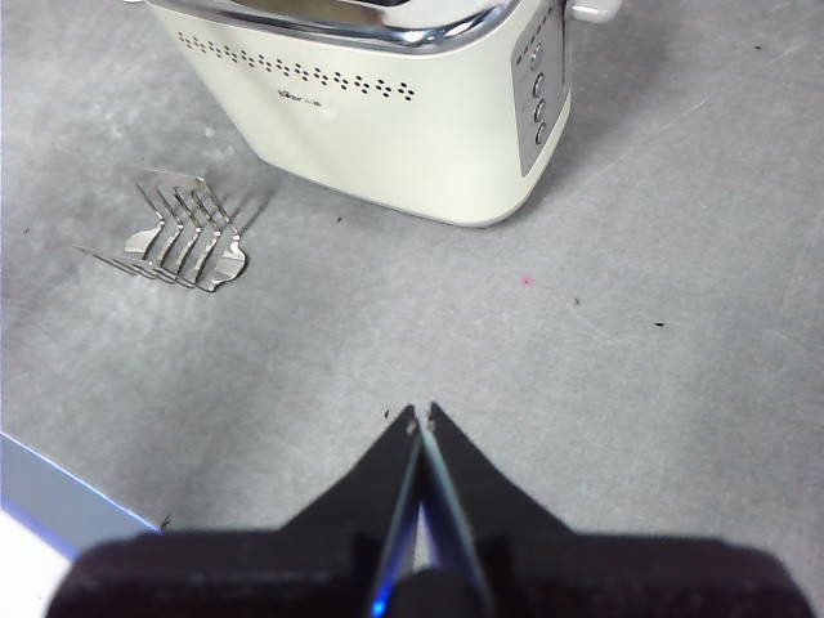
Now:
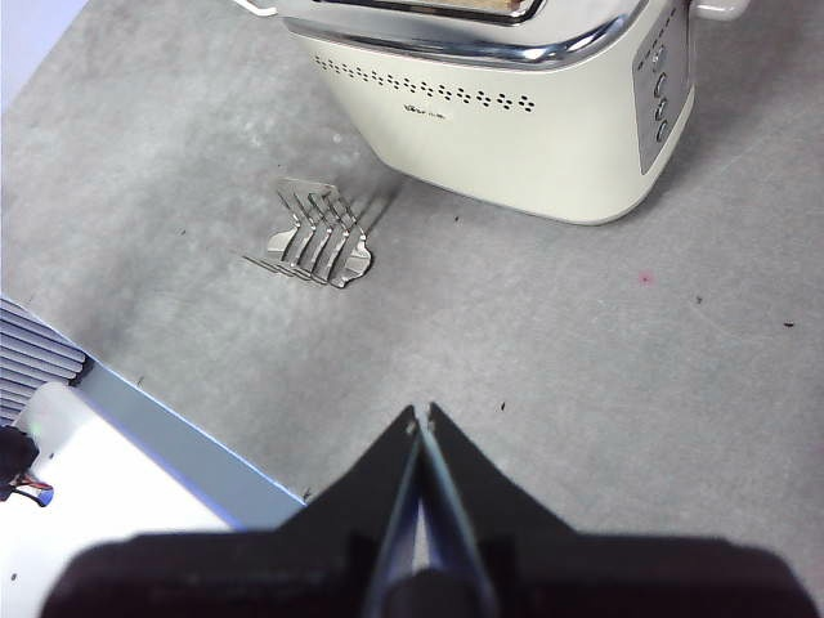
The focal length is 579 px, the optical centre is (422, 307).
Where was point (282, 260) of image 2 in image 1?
[142, 261]
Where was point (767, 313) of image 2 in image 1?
[639, 313]
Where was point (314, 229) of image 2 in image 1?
[181, 228]
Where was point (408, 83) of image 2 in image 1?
[281, 64]
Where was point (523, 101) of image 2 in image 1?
[402, 88]
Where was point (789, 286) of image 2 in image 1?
[659, 287]
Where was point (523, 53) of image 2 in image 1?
[401, 35]
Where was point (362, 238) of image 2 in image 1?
[235, 239]
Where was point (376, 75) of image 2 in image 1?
[246, 55]
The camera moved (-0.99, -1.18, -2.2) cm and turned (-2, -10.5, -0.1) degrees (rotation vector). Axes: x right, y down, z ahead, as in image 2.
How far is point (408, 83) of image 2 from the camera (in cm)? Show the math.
Match in image 1: (281, 64)
Lens distortion: small
Corrected for the turn = (281, 64) rotated by (2, 10.5, 0.1) degrees = (389, 47)
Shift in y = 47 - 83 = -36 px
Pixels from centre = 47 - 307 = -260 px
Depth = (focal length * move down - pixels from centre * move ahead) / shift = (579 * (-1.18) - (-260) * (-2.2)) / (-36) = (-683.22 - 572) / (-36) = -1255.22 / (-36) = 34.9 cm
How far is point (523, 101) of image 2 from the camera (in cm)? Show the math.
Match in image 1: (402, 88)
Lens distortion: small
Corrected for the turn = (402, 88) rotated by (2, 10.5, 0.1) degrees = (510, 62)
Shift in y = 62 - 101 = -39 px
Pixels from centre = 62 - 307 = -245 px
Depth = (focal length * move down - pixels from centre * move ahead) / shift = (579 * (-1.18) - (-245) * (-2.2)) / (-39) = (-683.22 - 539) / (-39) = -1222.22 / (-39) = 31.3 cm
